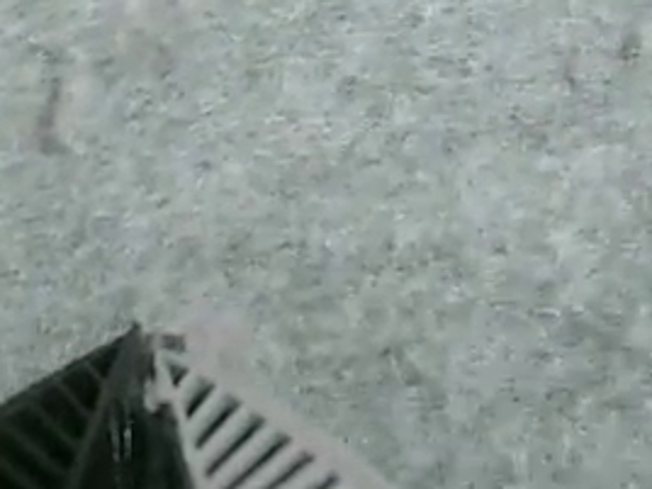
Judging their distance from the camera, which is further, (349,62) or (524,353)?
(349,62)

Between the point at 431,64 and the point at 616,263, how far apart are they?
0.076 meters

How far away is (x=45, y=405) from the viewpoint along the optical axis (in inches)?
4.60

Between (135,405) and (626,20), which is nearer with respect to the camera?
(135,405)

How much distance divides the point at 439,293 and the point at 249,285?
0.135ft

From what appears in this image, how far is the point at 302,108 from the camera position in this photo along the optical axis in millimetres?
281

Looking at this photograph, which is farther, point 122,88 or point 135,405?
point 122,88

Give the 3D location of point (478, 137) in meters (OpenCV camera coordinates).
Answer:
(0.036, -0.026, 0.268)

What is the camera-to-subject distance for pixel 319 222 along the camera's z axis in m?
0.255

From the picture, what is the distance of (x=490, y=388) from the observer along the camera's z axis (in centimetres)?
22.4

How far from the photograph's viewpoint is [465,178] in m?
0.260

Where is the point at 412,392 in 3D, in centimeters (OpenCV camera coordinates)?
(1.7, 3.0, 22.5)

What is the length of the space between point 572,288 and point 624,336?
0.049 ft

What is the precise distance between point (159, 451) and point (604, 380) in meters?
0.129

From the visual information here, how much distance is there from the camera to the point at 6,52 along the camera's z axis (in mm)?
307

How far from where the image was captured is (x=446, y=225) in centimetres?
25.2

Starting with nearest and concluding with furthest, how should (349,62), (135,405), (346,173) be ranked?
(135,405) → (346,173) → (349,62)

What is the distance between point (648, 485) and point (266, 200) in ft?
0.338

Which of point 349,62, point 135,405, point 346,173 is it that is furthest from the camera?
point 349,62

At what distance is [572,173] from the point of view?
25.8cm

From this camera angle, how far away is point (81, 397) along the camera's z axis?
123 millimetres

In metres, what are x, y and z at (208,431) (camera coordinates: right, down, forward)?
(-0.012, 0.019, 0.112)

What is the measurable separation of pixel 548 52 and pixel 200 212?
99 mm
